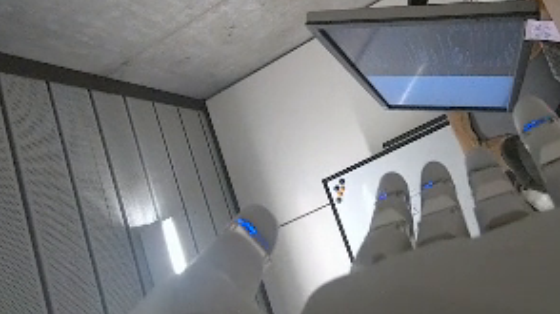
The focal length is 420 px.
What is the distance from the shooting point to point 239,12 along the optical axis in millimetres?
2014

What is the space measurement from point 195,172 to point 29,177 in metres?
0.970

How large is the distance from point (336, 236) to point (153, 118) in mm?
1207

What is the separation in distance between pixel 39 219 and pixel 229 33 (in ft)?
3.634

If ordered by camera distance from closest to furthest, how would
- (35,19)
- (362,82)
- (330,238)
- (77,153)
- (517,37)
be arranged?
(517,37) → (362,82) → (35,19) → (77,153) → (330,238)

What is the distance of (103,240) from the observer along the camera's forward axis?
6.085 ft

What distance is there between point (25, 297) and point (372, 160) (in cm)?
147.3

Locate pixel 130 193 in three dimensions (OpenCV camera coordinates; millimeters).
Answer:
(-667, 147, 2064)

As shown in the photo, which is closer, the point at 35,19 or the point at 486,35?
the point at 486,35

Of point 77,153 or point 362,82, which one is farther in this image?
point 77,153

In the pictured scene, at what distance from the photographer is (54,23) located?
5.492 ft

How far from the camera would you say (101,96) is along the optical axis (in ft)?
7.014

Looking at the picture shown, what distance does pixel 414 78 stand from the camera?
961 millimetres

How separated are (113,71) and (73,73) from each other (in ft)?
0.576

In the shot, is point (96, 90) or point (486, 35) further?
point (96, 90)

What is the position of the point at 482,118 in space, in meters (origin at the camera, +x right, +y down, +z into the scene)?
(0.877, -0.150, 1.705)

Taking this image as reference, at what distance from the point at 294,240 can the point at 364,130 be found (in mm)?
766

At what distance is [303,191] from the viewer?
2.627m

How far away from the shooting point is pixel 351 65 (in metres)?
0.899

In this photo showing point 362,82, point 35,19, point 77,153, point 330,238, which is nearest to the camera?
point 362,82

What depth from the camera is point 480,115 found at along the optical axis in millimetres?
1697

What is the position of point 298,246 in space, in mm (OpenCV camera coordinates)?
(131, 502, 2636)

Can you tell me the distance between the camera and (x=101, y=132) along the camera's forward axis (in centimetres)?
205.4
